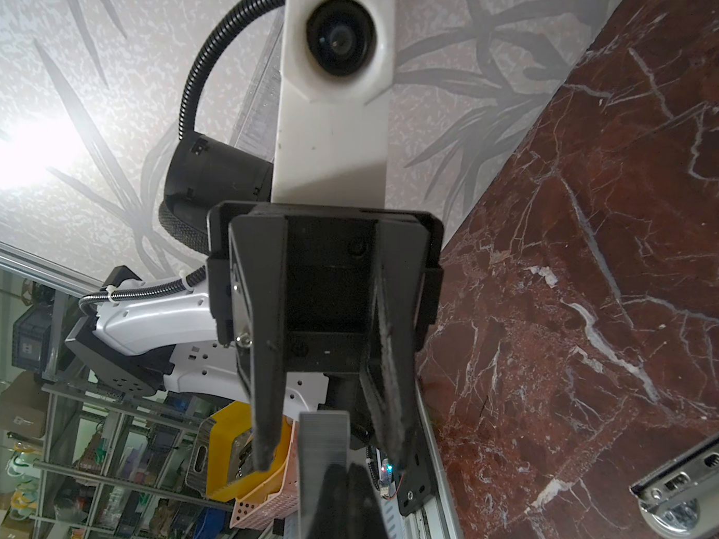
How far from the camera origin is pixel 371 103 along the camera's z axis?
12.6cm

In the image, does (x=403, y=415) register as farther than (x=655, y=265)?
No

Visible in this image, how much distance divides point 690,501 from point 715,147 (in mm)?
265

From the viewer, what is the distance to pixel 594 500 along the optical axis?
28.4 cm

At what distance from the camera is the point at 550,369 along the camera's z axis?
1.193ft

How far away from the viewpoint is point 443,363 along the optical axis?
0.514m

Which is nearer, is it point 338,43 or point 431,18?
point 338,43

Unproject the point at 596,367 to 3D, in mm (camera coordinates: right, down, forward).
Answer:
(212, 83, 325)

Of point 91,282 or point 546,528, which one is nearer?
point 546,528

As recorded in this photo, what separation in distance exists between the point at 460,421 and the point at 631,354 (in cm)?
20.3

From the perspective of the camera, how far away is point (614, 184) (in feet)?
1.267

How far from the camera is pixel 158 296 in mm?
326

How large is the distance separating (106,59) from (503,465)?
75.4cm

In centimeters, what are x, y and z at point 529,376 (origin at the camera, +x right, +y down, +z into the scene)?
(18.0, 10.8, 38.1)

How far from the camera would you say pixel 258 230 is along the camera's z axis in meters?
0.120

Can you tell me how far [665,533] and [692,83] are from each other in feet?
1.206

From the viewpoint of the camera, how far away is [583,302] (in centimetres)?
36.2

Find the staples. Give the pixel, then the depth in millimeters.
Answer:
(322, 446), 88 millimeters
